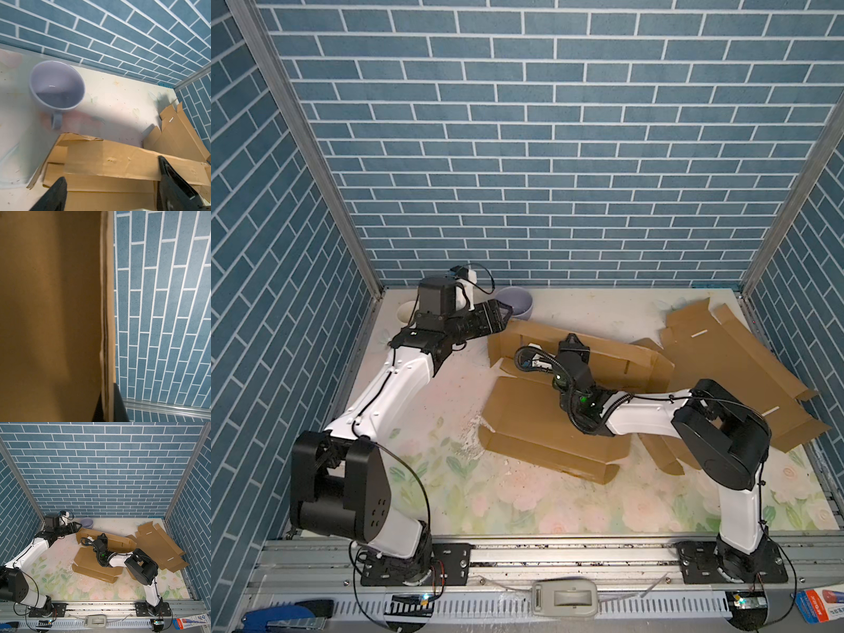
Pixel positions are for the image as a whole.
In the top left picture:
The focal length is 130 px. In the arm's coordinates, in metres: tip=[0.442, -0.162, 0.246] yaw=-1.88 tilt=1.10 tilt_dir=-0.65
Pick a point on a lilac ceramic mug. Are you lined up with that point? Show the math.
Lilac ceramic mug: at (57, 88)
Spot straight below the gripper: (47, 187)
Offset right in the image: about -0.029 m (as if seen from straight overhead; perspective puts the point's pixel right of the landing spot)
Offset up in the image: about 0.219 m
Image right, in the arm's axes = (cos(yaw), sin(yaw)) = (cos(-1.88), sin(-1.88)) = (-0.304, -0.953)
Image up, in the arm's axes = (-sin(yaw), cos(yaw)) = (0.953, -0.304)
Move = offset right * image right + offset up * image up = -0.029 * (-0.304, -0.953) + 0.219 * (0.953, -0.304) = (0.218, -0.039) m
New position = tip + move = (0.442, -0.162) + (0.218, -0.039) = (0.660, -0.201) m
Distance to move = sqrt(0.218^2 + (-0.039)^2) = 0.221 m
Lined up (within 0.02 m)? 0.221 >= 0.02, so no
